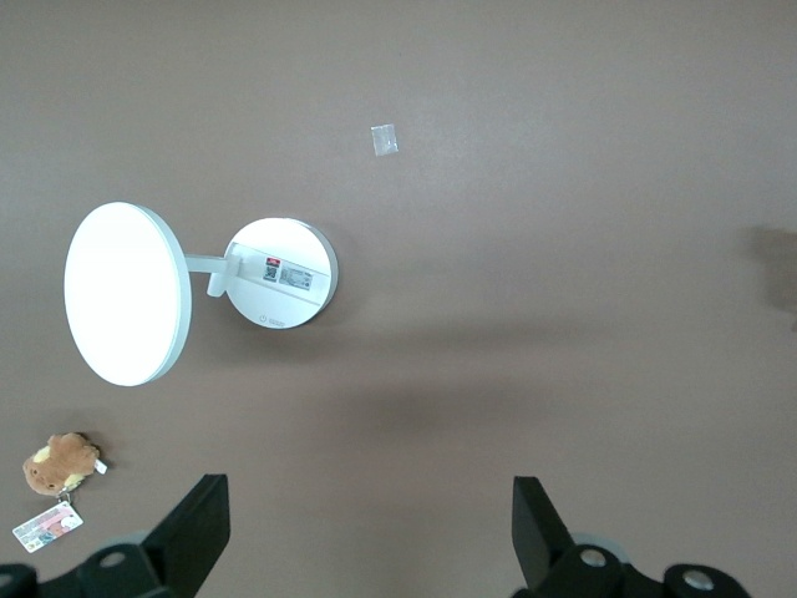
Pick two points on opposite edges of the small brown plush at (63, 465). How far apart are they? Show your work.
Actual size: about 6.0 cm
Edge pixels: (47, 444), (78, 485)
Size in the image = sqrt((78 - 47)^2 + (485 - 444)^2) = 51 px
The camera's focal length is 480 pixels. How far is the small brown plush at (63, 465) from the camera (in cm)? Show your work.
Depth = focal length * actual size / size in the image = 480 * 6.0 / 51 = 56.5 cm
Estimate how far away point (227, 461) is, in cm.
58.0
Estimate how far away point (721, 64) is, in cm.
47.5
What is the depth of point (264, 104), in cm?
50.9
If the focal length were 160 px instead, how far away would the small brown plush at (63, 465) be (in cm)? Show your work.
Depth = focal length * actual size / size in the image = 160 * 6.0 / 51 = 18.8 cm
